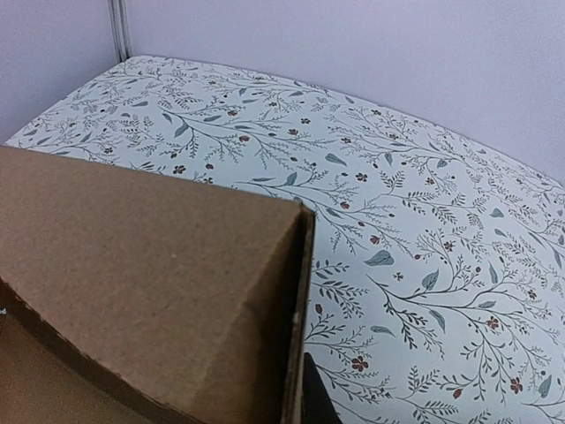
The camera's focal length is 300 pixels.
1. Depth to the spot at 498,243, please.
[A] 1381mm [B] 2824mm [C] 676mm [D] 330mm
[D]
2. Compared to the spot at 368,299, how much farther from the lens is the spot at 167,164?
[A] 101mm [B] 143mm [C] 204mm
[A]
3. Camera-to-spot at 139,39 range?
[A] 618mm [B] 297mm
[A]
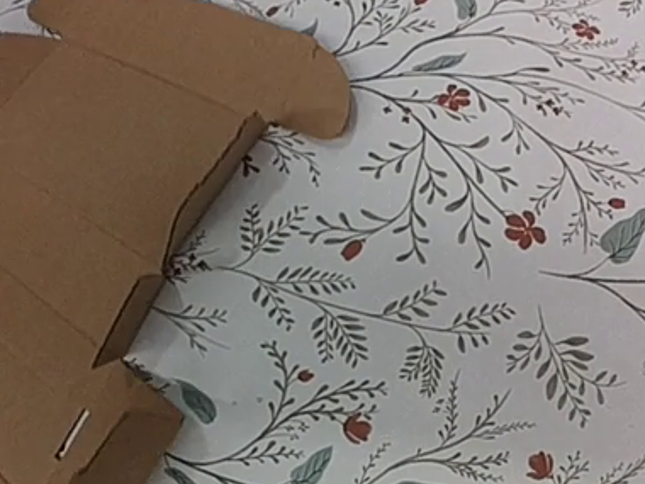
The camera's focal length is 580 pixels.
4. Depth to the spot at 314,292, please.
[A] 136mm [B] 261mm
[B]
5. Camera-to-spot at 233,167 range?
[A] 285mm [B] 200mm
[A]
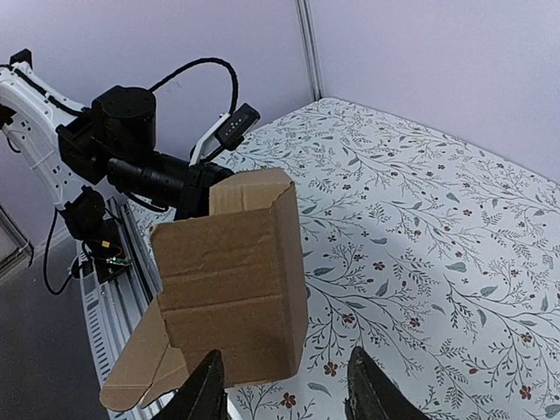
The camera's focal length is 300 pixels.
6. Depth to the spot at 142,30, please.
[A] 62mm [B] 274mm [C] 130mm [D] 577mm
[D]
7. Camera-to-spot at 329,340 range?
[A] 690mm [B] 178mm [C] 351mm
[C]
